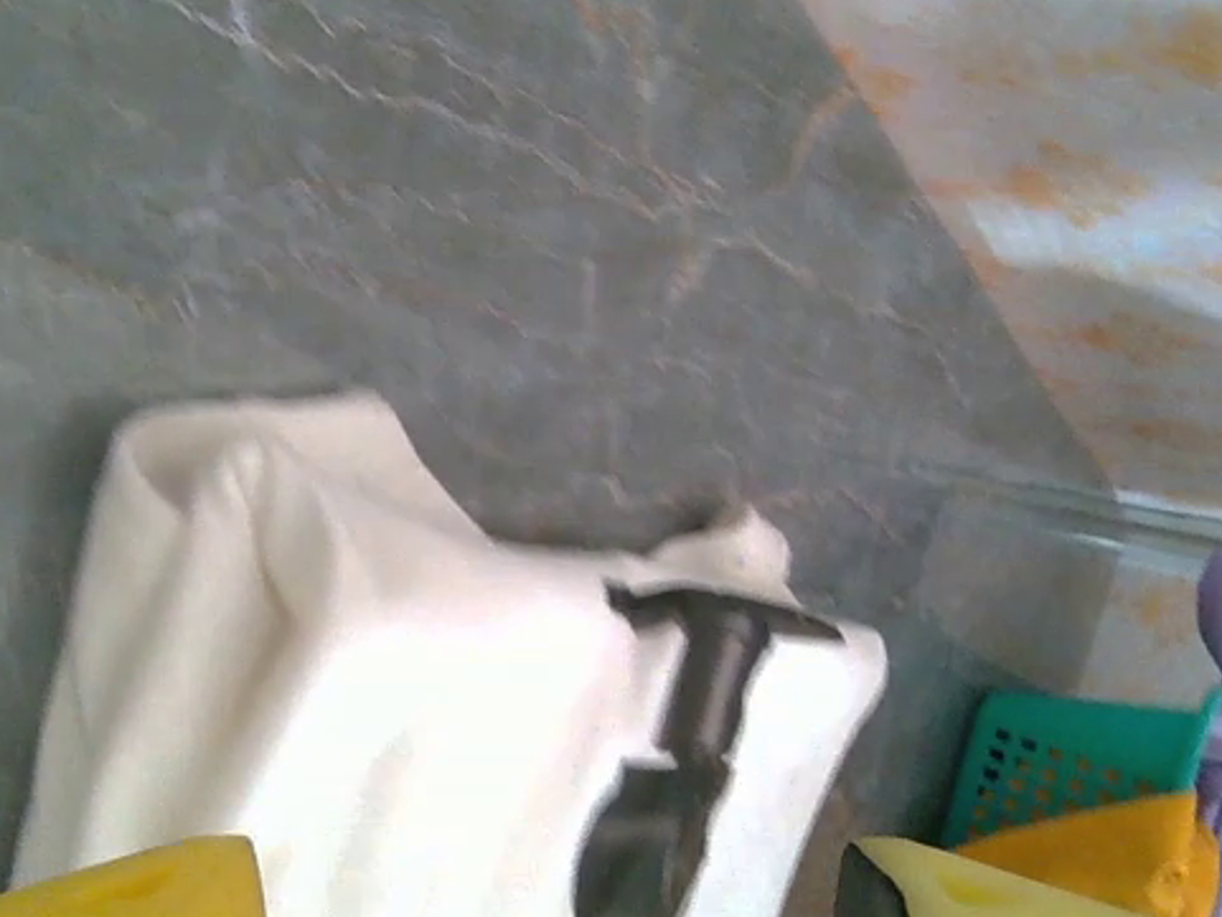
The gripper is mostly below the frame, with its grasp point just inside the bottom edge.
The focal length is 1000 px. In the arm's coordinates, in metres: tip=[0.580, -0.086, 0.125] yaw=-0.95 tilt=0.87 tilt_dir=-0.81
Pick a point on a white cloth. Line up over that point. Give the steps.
White cloth: at (308, 666)
Going straight down, the gripper lands at: (83, 622)
Error right in the image ≈ 0.020 m
Error up in the image ≈ -0.007 m
Image right, in the arm's axes = (cos(yaw), sin(yaw)) = (cos(-0.95), sin(-0.95)) = (0.582, -0.813)
Image up, in the arm's axes = (-sin(yaw), cos(yaw)) = (0.813, 0.582)
Move = error right · image right + error up · image up = 0.020 · (0.582, -0.813) + (-0.007) · (0.813, 0.582) = (0.006, -0.020) m
Goal = tip + move = (0.580, -0.086) + (0.006, -0.020) = (0.586, -0.106) m
Length of the move = √(0.006² + (-0.020)²) = 0.021 m
Lined up before moving (within 0.02 m)? 0.021 ≥ 0.02, so no
